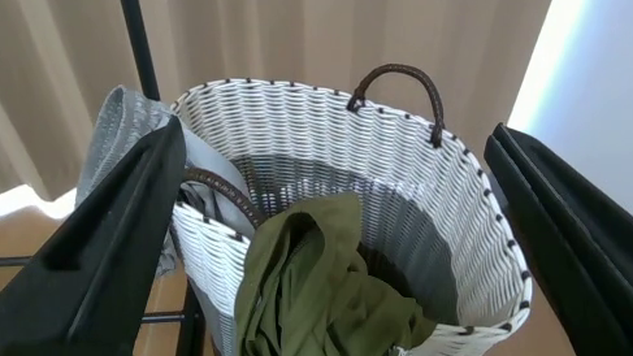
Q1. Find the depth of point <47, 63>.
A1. About 80.2 centimetres.

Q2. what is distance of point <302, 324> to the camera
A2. Close to 30.3 centimetres.

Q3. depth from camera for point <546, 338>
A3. About 79.3 centimetres from the camera.

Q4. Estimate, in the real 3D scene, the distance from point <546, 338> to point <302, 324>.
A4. My estimate is 67.8 centimetres.

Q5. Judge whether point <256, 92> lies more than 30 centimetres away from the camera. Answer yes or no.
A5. Yes.

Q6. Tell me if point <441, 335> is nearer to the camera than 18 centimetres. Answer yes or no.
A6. No.

